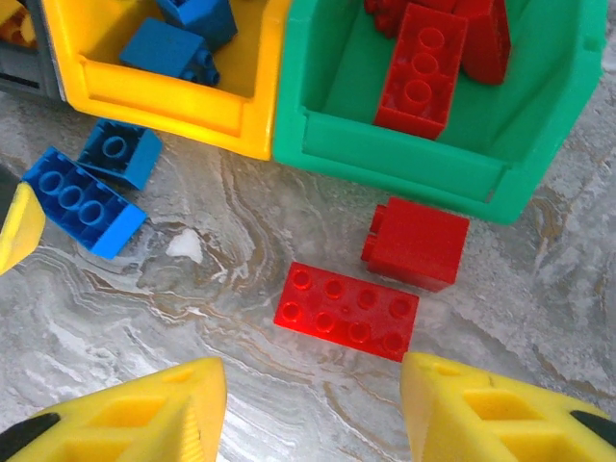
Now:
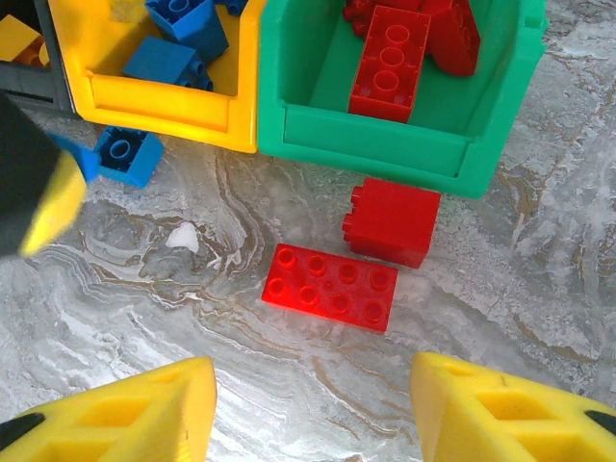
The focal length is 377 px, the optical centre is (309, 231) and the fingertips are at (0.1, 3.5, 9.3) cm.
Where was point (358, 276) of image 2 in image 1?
[377, 303]
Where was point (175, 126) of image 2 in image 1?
[180, 125]
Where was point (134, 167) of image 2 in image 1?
[131, 168]
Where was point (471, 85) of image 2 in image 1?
[500, 96]
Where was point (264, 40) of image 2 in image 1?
[289, 41]
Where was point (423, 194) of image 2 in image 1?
[451, 220]
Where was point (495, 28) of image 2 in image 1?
[535, 38]
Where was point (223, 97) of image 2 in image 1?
[237, 98]
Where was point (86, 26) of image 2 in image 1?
[78, 1]
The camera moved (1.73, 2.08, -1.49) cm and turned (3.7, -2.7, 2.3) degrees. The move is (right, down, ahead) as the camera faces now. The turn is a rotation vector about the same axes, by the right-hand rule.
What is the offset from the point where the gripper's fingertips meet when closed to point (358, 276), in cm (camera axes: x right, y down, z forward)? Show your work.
In image 1: (377, 303)
Lens distortion: small
Without the rotation = (377, 303) rotated by (-3.7, 2.7, -2.3) degrees = (400, 326)
Disparity in y = 326 − 276 = 50 px
Pixels from centre = 326 − 231 = 95 px
Depth = (focal length × move down − pixels from centre × move ahead) / disparity = (377 × 2.08 − 95 × (-1.49)) / 50 = (784.16 − (-141.55)) / 50 = 925.71 / 50 = 18.5 cm
Right of the camera = (x − centre x) × depth / focal length = (358 − 309) × 18.5 / 377 = 2.4 cm
Down from the camera = (y − centre y) × depth / focal length = (276 − 231) × 18.5 / 377 = 2.2 cm
From the fingertips = (right, down, depth) − fingertips = (2.4, 2.2, 18.5) − (0.1, 3.5, 9.3) = (2.3, -1.3, 9.2) cm
Would closing now pinch that exact spot? no
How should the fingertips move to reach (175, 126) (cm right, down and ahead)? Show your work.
In image 1: (180, 125)
Lens distortion: small
Without the rotation = (180, 125) rotated by (-3.7, 2.7, -2.3) degrees = (198, 157)
Disparity in y = 157 − 126 = 31 px
Pixels from centre = 157 − 231 = -74 px
Depth = (focal length × move down − pixels from centre × move ahead) / disparity = (377 × 2.08 − (-74) × (-1.49)) / 31 = (784.16 − 110.26) / 31 = 673.9 / 31 = 21.7 cm
Right of the camera = (x − centre x) × depth / focal length = (175 − 309) × 21.7 / 377 = -7.7 cm
Down from the camera = (y − centre y) × depth / focal length = (126 − 231) × 21.7 / 377 = -6.0 cm
From the fingertips = (right, down, depth) − fingertips = (-7.7, -6.0, 21.7) − (0.1, 3.5, 9.3) = (-7.8, -9.5, 12.4) cm
Would closing now pinch that exact spot? no
